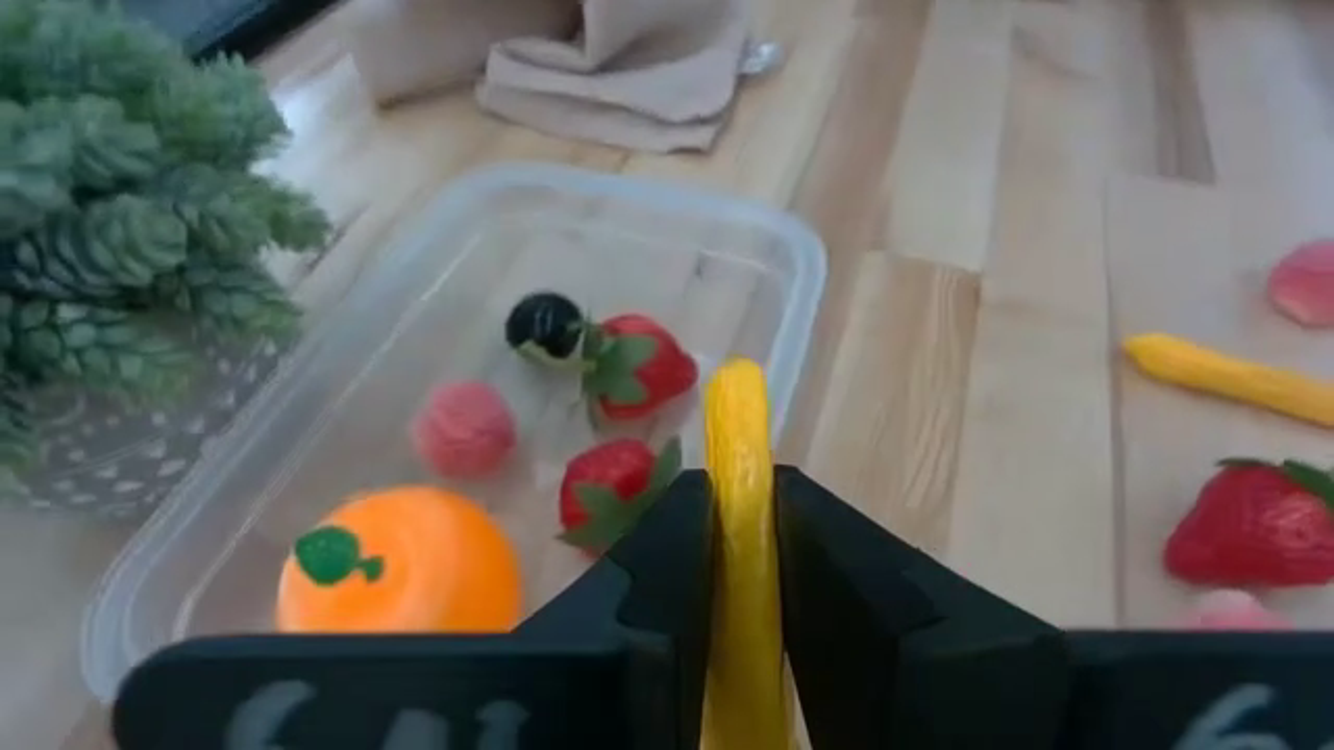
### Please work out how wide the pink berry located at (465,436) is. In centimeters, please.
Roughly 3 centimeters.

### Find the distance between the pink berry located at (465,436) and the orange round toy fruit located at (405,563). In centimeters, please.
Roughly 5 centimeters.

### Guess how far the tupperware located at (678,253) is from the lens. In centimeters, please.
Roughly 27 centimeters.

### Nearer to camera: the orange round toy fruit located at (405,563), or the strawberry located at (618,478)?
The orange round toy fruit.

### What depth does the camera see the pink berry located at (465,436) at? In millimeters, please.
Roughly 192 millimeters.

